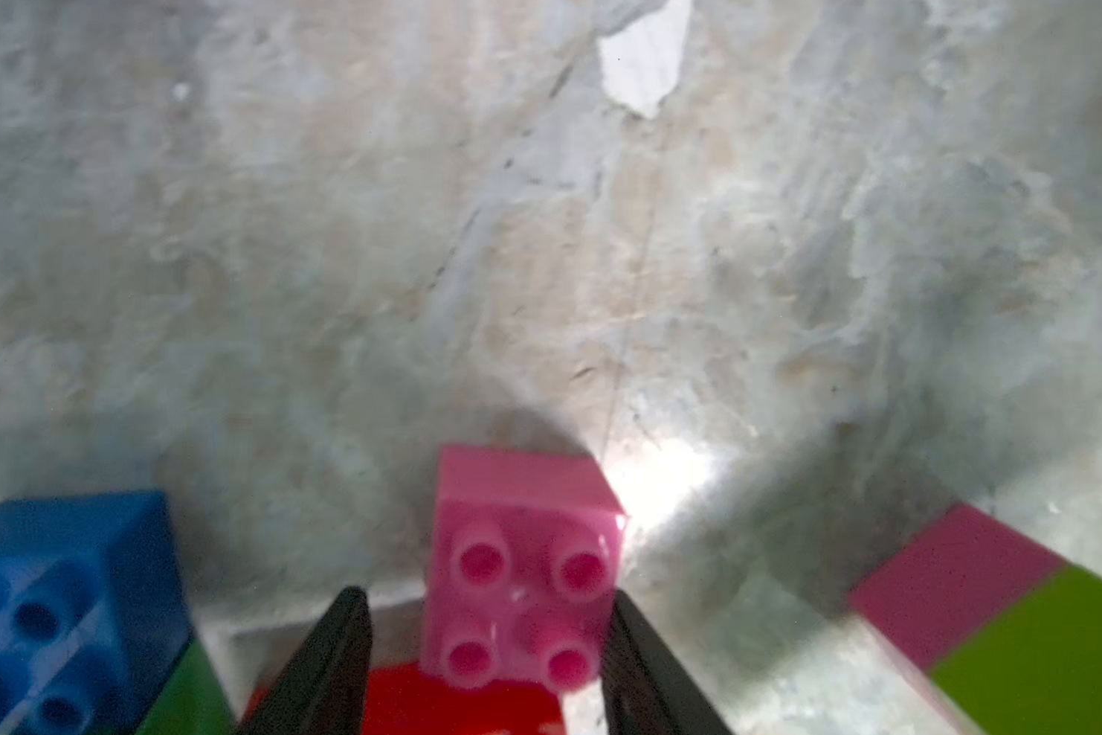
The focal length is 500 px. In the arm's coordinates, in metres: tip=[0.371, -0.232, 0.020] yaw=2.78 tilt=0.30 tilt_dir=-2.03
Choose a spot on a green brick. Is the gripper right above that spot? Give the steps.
Green brick: at (1063, 675)
Going straight down, the gripper lands at: (482, 603)
Error right in the picture ≈ 0.096 m
Error up in the picture ≈ -0.003 m
Picture right, in the arm's axes = (cos(yaw), sin(yaw)) = (cos(2.78), sin(2.78)) = (-0.935, 0.354)
Picture up, in the arm's axes = (-sin(yaw), cos(yaw)) = (-0.354, -0.935)
Move = error right × picture right + error up × picture up = 0.096 × (-0.935, 0.354) + (-0.003) × (-0.354, -0.935) = (-0.089, 0.037) m
New position = tip + move = (0.371, -0.232) + (-0.089, 0.037) = (0.282, -0.195) m
Distance to move = √((-0.089)² + 0.037²) = 0.096 m
Lined up (within 0.02 m)? 0.096 ≥ 0.02, so no
